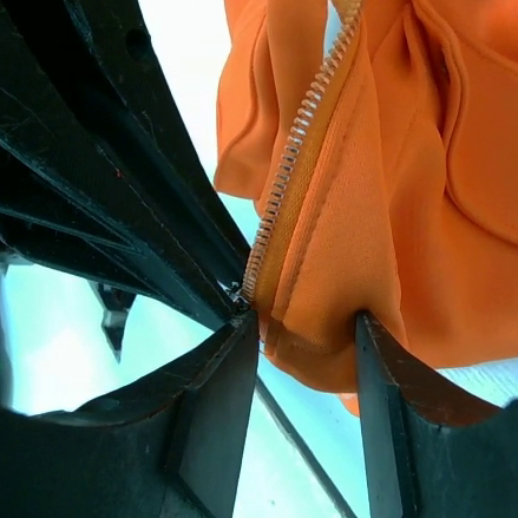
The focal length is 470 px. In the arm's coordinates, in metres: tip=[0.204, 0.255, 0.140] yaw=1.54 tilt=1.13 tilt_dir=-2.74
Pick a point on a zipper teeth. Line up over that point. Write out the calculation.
Zipper teeth: pixel (306, 115)
Where the gripper would land: (305, 319)
Gap right in the picture: about 0.023 m
Gap up in the picture: about 0.054 m
Picture right, in the arm's axes = (cos(yaw), sin(yaw)) = (cos(1.54), sin(1.54)) = (0.031, 1.000)
Picture up, in the arm's axes = (-sin(yaw), cos(yaw)) = (-1.000, 0.031)
Move = gap right * picture right + gap up * picture up = 0.023 * (0.031, 1.000) + 0.054 * (-1.000, 0.031) = (-0.053, 0.025) m
Goal = tip + move = (0.204, 0.255) + (-0.053, 0.025) = (0.151, 0.280) m
Distance to move = sqrt((-0.053)^2 + 0.025^2) = 0.059 m
Lined up to begin with (within 0.02 m)? 0.059 >= 0.02, so no
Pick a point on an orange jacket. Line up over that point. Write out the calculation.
Orange jacket: pixel (473, 179)
Where the gripper would land: (305, 319)
Gap right in the picture: about 0.015 m
Gap up in the picture: about 0.063 m
Picture right, in the arm's axes = (cos(yaw), sin(yaw)) = (cos(1.54), sin(1.54)) = (0.031, 1.000)
Picture up, in the arm's axes = (-sin(yaw), cos(yaw)) = (-1.000, 0.031)
Move = gap right * picture right + gap up * picture up = 0.015 * (0.031, 1.000) + 0.063 * (-1.000, 0.031) = (-0.063, 0.017) m
Goal = tip + move = (0.204, 0.255) + (-0.063, 0.017) = (0.141, 0.272) m
Distance to move = sqrt((-0.063)^2 + 0.017^2) = 0.065 m
Lined up to begin with (within 0.02 m)? 0.065 >= 0.02, so no
